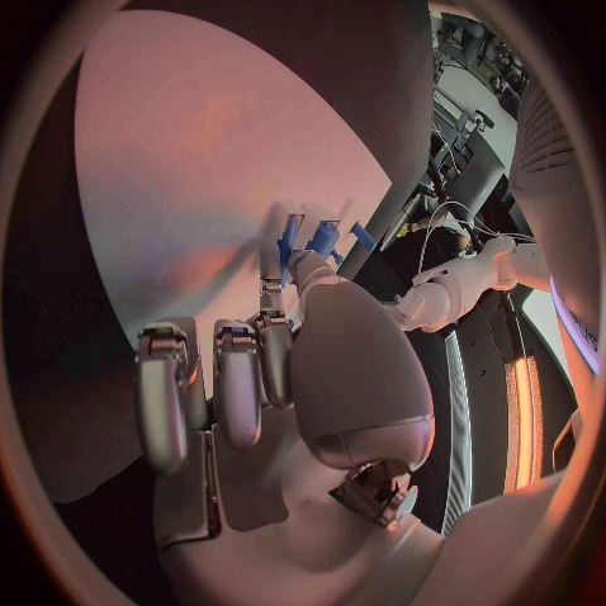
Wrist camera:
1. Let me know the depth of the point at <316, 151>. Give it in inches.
4.0 in
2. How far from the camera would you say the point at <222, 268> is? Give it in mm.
113 mm
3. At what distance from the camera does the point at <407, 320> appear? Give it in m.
0.315 m
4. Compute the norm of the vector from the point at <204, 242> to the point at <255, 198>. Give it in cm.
3.8 cm
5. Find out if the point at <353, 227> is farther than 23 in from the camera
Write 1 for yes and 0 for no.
0
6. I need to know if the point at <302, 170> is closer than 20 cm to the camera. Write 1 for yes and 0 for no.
1
